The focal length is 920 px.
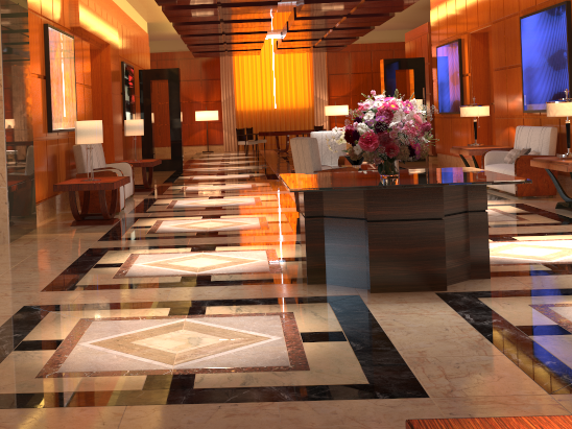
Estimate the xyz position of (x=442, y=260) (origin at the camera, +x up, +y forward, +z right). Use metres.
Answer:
(-0.30, 6.48, 1.05)

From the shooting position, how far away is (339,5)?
1748cm

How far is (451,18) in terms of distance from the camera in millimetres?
18753

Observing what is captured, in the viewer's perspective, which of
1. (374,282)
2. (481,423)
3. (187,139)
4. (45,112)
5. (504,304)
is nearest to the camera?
(481,423)

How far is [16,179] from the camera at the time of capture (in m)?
9.95

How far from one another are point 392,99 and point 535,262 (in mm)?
1811

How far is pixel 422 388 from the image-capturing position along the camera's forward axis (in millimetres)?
4283

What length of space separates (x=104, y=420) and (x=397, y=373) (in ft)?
4.68

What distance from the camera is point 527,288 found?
21.4 feet

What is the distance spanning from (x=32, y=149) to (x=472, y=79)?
9.60 metres

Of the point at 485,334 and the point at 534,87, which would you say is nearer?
the point at 485,334

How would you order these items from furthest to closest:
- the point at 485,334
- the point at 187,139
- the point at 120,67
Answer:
1. the point at 187,139
2. the point at 120,67
3. the point at 485,334

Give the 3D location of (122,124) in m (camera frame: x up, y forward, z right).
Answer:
(1.95, 19.98, -3.57)

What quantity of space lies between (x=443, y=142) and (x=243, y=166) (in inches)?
210

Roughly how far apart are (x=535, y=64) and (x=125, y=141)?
9916 mm

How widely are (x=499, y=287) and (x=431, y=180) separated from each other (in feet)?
2.81

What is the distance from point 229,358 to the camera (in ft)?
15.9

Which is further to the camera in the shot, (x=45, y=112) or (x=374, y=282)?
(x=45, y=112)

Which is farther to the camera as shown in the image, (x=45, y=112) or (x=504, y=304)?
(x=45, y=112)

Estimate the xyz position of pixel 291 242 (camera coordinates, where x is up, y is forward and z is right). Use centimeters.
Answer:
(-27, 910, 5)

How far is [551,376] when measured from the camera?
4.45 metres

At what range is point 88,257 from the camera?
850 centimetres

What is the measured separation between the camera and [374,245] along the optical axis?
645cm
